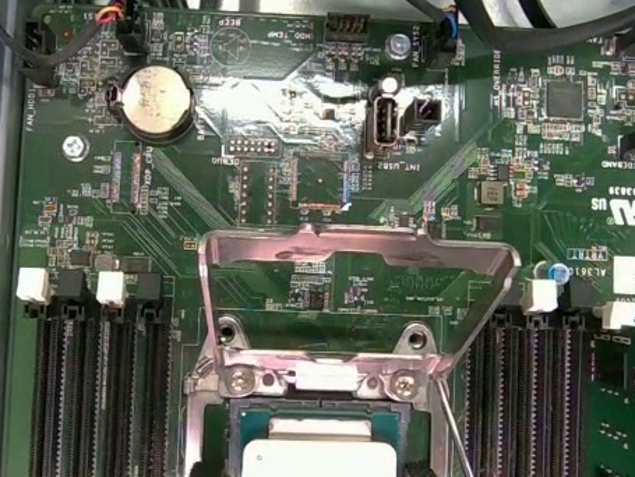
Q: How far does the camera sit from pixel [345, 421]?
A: around 15.3 cm
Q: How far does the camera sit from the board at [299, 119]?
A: around 16.6 cm
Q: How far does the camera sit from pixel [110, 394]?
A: around 15.3 cm
